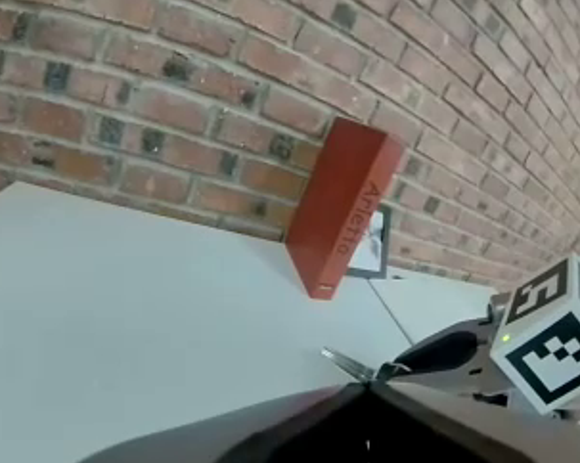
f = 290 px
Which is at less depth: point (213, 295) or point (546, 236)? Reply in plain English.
Point (213, 295), I think.

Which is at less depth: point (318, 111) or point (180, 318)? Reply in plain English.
Point (180, 318), I think.

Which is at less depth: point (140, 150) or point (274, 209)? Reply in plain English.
Point (140, 150), I think.

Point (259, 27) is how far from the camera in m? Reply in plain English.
Looks like 0.399 metres.

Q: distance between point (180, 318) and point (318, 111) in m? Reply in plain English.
roughly 0.376 metres

